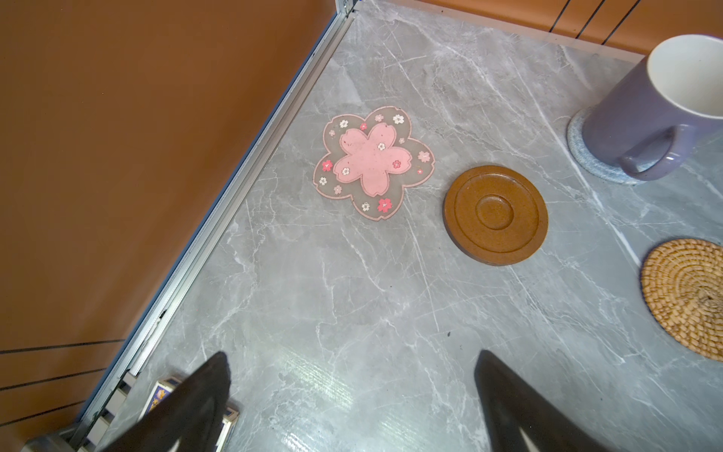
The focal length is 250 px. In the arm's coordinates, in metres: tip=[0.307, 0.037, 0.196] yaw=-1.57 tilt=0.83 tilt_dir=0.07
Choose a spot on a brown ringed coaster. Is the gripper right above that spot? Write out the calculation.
Brown ringed coaster: at (495, 211)
Going straight down, the gripper lands at: (364, 339)
Error right in the picture ~ 0.154 m
Error up in the picture ~ 0.125 m
Picture right, in the arm's axes = (cos(yaw), sin(yaw)) = (cos(-1.57), sin(-1.57)) = (0.001, -1.000)
Picture up, in the arm's axes = (-sin(yaw), cos(yaw)) = (1.000, 0.001)
Move = error right * picture right + error up * picture up = 0.154 * (0.001, -1.000) + 0.125 * (1.000, 0.001) = (0.125, -0.154) m
Goal = tip + move = (0.307, 0.037) + (0.125, -0.154) = (0.432, -0.117) m
Distance to move = sqrt(0.125**2 + (-0.154)**2) = 0.198 m
Lined up (within 0.02 m)? 0.198 >= 0.02, so no
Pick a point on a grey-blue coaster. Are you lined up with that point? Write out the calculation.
Grey-blue coaster: at (611, 173)
Going straight down, the gripper lands at: (364, 339)
Error right in the picture ~ 0.286 m
Error up in the picture ~ 0.161 m
Picture right, in the arm's axes = (cos(yaw), sin(yaw)) = (cos(-1.57), sin(-1.57)) = (0.001, -1.000)
Picture up, in the arm's axes = (-sin(yaw), cos(yaw)) = (1.000, 0.001)
Move = error right * picture right + error up * picture up = 0.286 * (0.001, -1.000) + 0.161 * (1.000, 0.001) = (0.161, -0.286) m
Goal = tip + move = (0.307, 0.037) + (0.161, -0.286) = (0.468, -0.249) m
Distance to move = sqrt(0.161**2 + (-0.286)**2) = 0.328 m
Lined up (within 0.02 m)? 0.328 >= 0.02, so no
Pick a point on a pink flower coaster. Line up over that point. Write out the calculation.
Pink flower coaster: at (375, 162)
Going straight down, the gripper lands at: (364, 339)
Error right in the picture ~ 0.019 m
Error up in the picture ~ 0.196 m
Picture right, in the arm's axes = (cos(yaw), sin(yaw)) = (cos(-1.57), sin(-1.57)) = (0.001, -1.000)
Picture up, in the arm's axes = (-sin(yaw), cos(yaw)) = (1.000, 0.001)
Move = error right * picture right + error up * picture up = 0.019 * (0.001, -1.000) + 0.196 * (1.000, 0.001) = (0.196, -0.019) m
Goal = tip + move = (0.307, 0.037) + (0.196, -0.019) = (0.503, 0.018) m
Distance to move = sqrt(0.196**2 + (-0.019)**2) = 0.197 m
Lined up to begin with (within 0.02 m)? 0.197 >= 0.02, so no
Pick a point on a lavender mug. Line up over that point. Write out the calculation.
Lavender mug: at (644, 129)
Going straight down, the gripper lands at: (364, 339)
Error right in the picture ~ 0.271 m
Error up in the picture ~ 0.172 m
Picture right, in the arm's axes = (cos(yaw), sin(yaw)) = (cos(-1.57), sin(-1.57)) = (0.001, -1.000)
Picture up, in the arm's axes = (-sin(yaw), cos(yaw)) = (1.000, 0.001)
Move = error right * picture right + error up * picture up = 0.271 * (0.001, -1.000) + 0.172 * (1.000, 0.001) = (0.172, -0.271) m
Goal = tip + move = (0.307, 0.037) + (0.172, -0.271) = (0.479, -0.234) m
Distance to move = sqrt(0.172**2 + (-0.271)**2) = 0.321 m
Lined up to begin with (within 0.02 m)? 0.321 >= 0.02, so no
